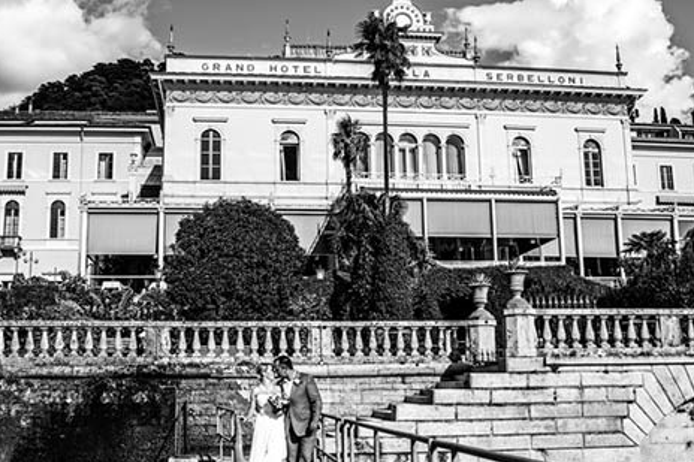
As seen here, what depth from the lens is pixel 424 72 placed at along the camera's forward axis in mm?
45215

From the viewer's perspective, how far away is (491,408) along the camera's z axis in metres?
12.8

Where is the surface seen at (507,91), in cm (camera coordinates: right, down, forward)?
(985, -853, 4568)

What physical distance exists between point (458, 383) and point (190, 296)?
9.85m

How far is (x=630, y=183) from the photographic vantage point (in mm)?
46657

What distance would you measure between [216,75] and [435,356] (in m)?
30.7

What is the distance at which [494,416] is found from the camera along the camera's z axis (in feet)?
41.8

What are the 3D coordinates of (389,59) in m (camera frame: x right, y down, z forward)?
(1.82, -7.44, 32.01)

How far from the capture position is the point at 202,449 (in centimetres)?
1448

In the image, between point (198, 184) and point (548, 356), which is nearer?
point (548, 356)

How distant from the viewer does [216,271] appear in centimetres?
2108

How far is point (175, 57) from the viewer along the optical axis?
43.0 m

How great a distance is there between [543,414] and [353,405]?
3869 mm

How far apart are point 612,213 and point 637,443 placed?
28184 millimetres

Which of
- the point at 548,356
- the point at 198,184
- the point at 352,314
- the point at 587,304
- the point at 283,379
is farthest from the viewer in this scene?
the point at 198,184

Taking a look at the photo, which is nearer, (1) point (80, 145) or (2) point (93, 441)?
(2) point (93, 441)

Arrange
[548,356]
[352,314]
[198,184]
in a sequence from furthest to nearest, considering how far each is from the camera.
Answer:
[198,184], [352,314], [548,356]

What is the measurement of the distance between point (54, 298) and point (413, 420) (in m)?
15.5

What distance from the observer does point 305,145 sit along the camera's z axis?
43.2m

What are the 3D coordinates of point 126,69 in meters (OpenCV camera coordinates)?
(-21.90, -16.00, 72.06)

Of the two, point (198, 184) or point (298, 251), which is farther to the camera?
point (198, 184)

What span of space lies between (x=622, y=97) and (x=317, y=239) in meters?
22.9

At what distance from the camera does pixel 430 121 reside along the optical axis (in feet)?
147
